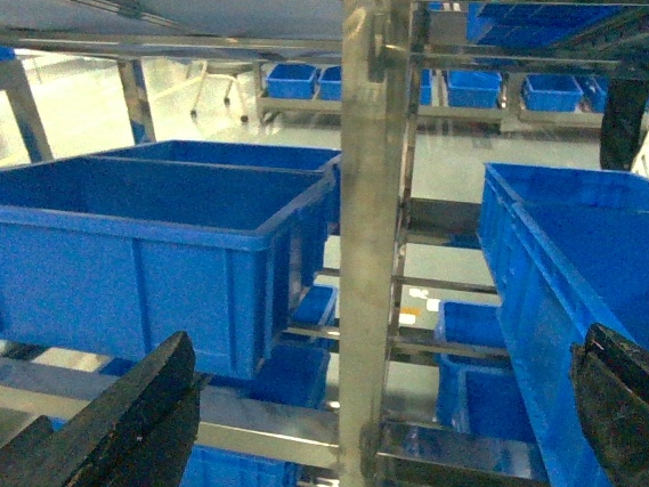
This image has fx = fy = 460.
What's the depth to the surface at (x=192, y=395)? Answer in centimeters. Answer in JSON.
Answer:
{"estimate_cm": 9.6}
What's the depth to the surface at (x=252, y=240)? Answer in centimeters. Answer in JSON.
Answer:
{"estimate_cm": 43.2}
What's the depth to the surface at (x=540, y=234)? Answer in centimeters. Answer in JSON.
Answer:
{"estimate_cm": 48.9}
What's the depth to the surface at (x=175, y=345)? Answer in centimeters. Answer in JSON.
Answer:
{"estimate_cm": 9.1}
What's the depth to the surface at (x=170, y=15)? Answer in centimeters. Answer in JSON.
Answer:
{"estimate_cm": 38.4}
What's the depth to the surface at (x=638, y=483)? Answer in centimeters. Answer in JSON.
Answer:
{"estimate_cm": 7.8}
